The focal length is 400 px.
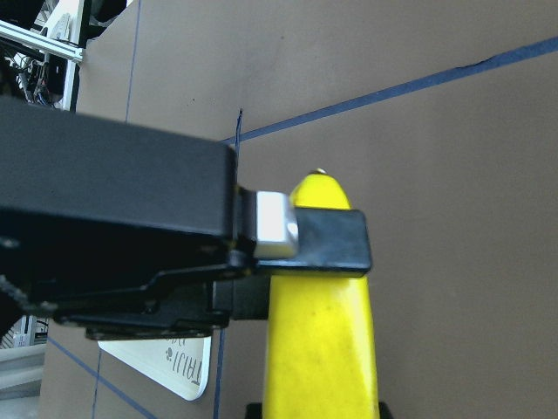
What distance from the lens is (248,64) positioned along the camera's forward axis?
52.9cm

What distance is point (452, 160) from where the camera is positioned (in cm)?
30.8

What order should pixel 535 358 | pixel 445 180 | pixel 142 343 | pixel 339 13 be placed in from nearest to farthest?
pixel 535 358, pixel 445 180, pixel 339 13, pixel 142 343

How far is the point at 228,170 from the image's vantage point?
0.111m

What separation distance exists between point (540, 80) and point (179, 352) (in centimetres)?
51.3

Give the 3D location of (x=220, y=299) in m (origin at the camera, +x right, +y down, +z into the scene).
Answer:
(-0.022, 0.034, 0.149)

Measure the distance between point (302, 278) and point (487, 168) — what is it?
8.56 inches

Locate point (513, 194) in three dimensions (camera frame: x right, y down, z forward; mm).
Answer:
(158, -9, 273)

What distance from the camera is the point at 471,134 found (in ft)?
0.983

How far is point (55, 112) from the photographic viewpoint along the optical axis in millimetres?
101

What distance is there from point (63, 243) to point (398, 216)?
28.1cm

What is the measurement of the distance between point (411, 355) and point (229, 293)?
0.713 feet

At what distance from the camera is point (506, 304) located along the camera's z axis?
0.877ft

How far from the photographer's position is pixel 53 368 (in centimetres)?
97.5

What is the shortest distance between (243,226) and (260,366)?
0.360 metres

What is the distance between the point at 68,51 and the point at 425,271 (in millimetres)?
1177

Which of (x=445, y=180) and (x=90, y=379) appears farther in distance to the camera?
(x=90, y=379)

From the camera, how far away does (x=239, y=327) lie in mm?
469

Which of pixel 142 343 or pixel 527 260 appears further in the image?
pixel 142 343

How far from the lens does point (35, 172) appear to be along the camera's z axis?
0.302 feet

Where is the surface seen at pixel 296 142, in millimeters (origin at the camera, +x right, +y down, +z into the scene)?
(18, -71, 440)

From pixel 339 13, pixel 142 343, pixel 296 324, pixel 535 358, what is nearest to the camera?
pixel 296 324
